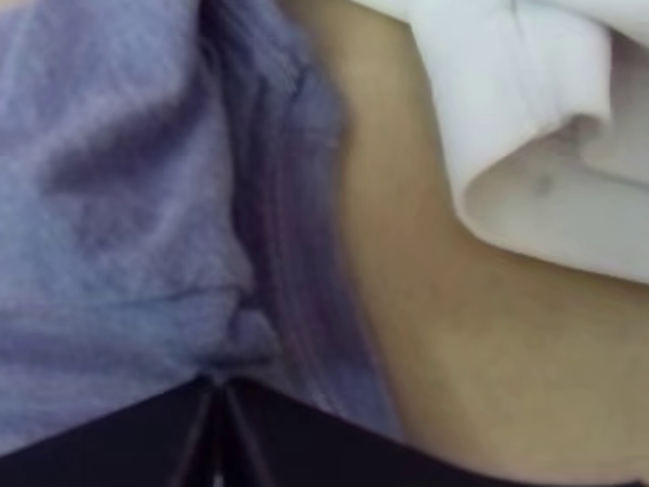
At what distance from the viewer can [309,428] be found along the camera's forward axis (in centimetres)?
7.4

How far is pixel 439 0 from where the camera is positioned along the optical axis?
0.118 metres

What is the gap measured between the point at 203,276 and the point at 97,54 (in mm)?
48

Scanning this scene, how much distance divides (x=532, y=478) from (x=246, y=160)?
95mm

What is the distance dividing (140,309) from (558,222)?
0.086 m

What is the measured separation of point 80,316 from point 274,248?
4.2cm

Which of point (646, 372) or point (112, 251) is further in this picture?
point (646, 372)

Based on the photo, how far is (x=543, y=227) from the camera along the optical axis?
129 millimetres

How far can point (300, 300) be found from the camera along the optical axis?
0.441 ft

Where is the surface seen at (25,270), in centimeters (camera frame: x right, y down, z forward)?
(-5.7, 0.6, 11.4)

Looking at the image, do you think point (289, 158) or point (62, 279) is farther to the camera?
point (289, 158)

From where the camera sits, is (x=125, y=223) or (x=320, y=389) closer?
(x=125, y=223)

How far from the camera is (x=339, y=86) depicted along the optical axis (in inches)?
5.57

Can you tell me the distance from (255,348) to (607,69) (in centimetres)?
8.0

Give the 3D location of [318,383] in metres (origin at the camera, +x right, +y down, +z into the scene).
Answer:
(-0.001, 0.030, 0.133)

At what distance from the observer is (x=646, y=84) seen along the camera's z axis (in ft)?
0.374

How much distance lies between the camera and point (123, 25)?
114 millimetres

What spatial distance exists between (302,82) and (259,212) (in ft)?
0.097

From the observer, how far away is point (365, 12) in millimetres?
143

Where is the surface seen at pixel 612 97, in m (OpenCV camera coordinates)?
(0.059, -0.028, 0.118)

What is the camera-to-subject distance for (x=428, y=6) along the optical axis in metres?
0.121
